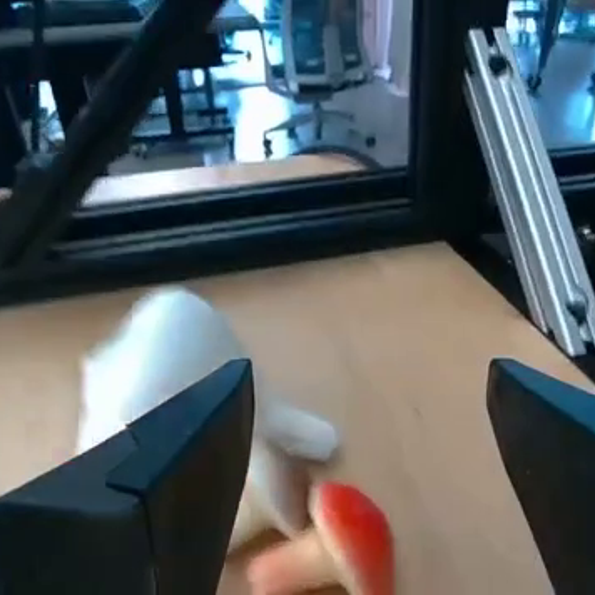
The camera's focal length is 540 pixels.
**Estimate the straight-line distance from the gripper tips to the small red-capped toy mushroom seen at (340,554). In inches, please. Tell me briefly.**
Around 1.7 inches, I'd say.

